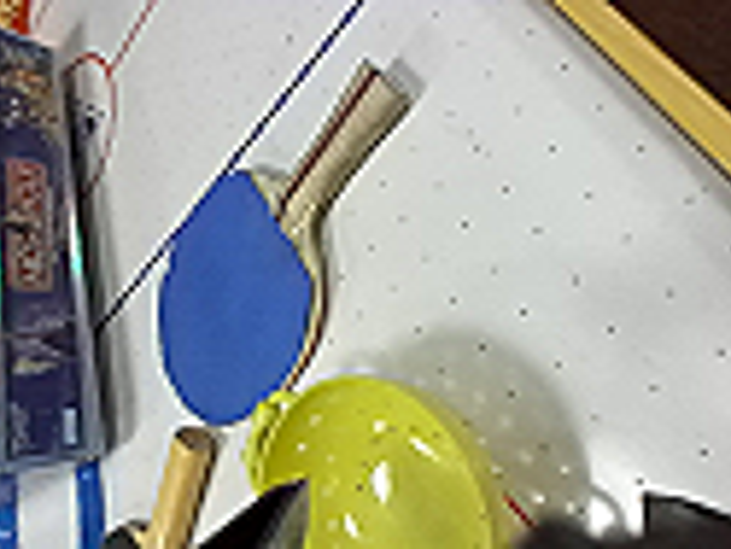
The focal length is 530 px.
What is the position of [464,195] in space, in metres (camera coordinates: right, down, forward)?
(0.049, -0.039, 0.256)

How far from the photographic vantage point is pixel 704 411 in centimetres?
18.0

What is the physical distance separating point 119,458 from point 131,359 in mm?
81

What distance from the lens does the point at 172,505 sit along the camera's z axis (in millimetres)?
356

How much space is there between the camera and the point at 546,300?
0.22m

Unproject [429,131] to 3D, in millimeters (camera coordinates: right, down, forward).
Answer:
(34, -75, 273)

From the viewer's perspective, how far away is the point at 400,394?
216 millimetres

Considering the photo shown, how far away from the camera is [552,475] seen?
8.46 inches

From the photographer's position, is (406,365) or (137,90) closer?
(406,365)

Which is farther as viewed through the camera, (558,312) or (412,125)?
(412,125)

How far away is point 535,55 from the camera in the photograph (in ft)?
0.78

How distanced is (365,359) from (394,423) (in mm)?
48

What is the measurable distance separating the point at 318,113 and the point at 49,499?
0.46 meters

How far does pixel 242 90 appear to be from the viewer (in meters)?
0.38

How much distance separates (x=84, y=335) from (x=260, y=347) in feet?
0.66

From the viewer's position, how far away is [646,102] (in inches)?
8.04

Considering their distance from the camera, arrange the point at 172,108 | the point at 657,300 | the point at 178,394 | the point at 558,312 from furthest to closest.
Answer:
the point at 172,108 > the point at 178,394 > the point at 558,312 > the point at 657,300

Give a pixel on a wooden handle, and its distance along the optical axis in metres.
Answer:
(342, 148), 0.287 metres
